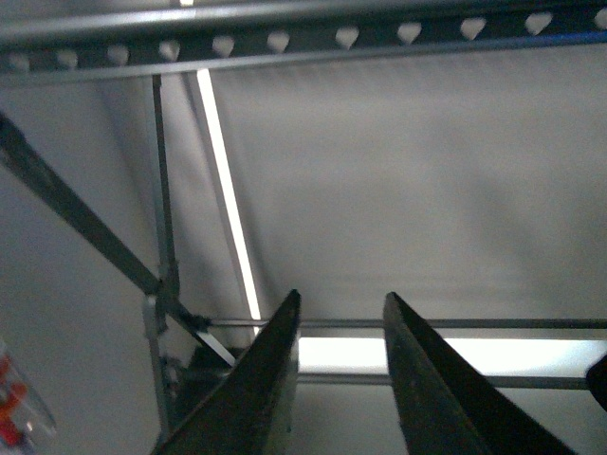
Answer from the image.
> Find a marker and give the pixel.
I don't see a marker.
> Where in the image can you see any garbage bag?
This photo doesn't show any garbage bag.
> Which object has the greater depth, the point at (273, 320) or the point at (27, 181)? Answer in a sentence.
The point at (27, 181) is the farther one.
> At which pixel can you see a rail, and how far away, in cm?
(285, 40), 31 cm
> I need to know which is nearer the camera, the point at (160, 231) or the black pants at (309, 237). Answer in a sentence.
I can't see the black pants here.
